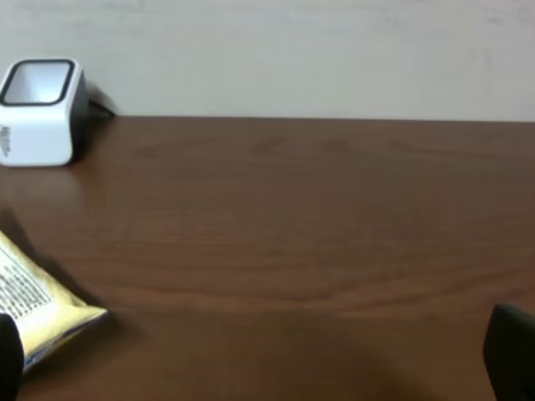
the white barcode scanner at x=37, y=117 L/R of the fingertips: left
gripper advance needed to reach the white barcode scanner at x=37, y=117 (centimetres): 38.1
